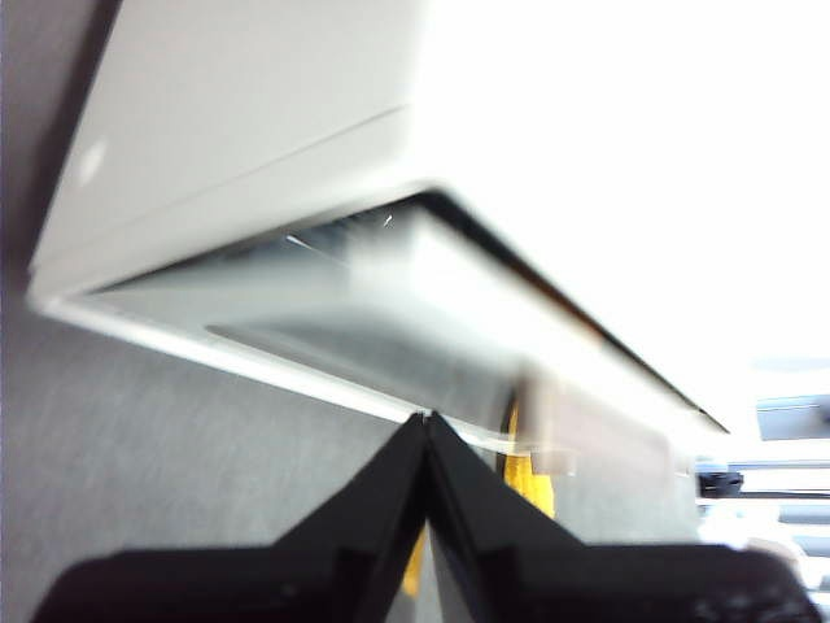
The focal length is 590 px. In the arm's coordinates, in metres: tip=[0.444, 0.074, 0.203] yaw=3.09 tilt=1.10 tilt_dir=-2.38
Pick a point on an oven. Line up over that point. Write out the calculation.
Oven: at (261, 117)
Where the gripper would land: (38, 490)
Offset right in the picture: about -0.028 m, ignoring height (the point only appears right of the landing spot because of the viewpoint)
Offset up in the picture: about 0.082 m
Picture right, in the arm's axes = (cos(yaw), sin(yaw)) = (cos(3.09), sin(3.09)) = (-0.999, 0.052)
Picture up, in the arm's axes = (-sin(yaw), cos(yaw)) = (-0.052, -0.999)
Move = offset right * picture right + offset up * picture up = -0.028 * (-0.999, 0.052) + 0.082 * (-0.052, -0.999) = (0.024, -0.083) m
New position = tip + move = (0.444, 0.074) + (0.024, -0.083) = (0.468, -0.009) m
Length of the move = sqrt(0.024^2 + (-0.083)^2) = 0.086 m
Lined up already (within 0.02 m)? 0.086 >= 0.02, so no
